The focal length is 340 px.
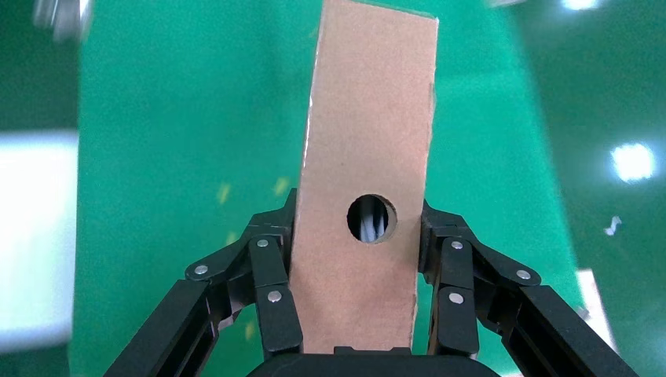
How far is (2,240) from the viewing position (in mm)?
339

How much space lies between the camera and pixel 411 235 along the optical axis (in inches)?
5.37

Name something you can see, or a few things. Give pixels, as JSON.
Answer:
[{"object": "cardboard box", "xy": [368, 173]}]
